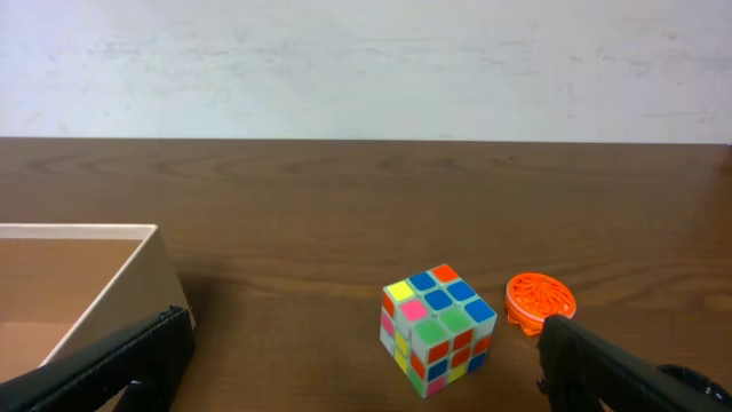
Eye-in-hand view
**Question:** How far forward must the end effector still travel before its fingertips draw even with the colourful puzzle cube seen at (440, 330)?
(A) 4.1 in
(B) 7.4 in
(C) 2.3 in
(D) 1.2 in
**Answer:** A

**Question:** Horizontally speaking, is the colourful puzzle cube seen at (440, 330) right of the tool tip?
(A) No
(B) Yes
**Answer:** B

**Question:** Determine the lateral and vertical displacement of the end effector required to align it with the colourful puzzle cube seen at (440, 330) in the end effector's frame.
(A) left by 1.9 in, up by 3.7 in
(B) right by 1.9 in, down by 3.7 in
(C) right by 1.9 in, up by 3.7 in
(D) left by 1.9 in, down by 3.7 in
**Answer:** B

